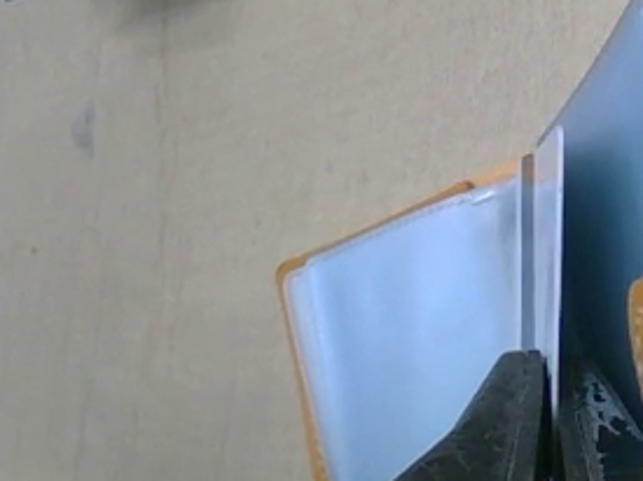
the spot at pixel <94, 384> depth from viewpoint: 0.324 metres
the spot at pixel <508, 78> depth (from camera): 0.183 metres
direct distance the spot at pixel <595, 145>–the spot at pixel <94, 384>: 0.224 metres
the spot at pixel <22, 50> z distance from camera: 0.375 metres
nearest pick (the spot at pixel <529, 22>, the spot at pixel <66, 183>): the spot at pixel <529, 22>
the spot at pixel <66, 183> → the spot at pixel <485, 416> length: 0.253 metres
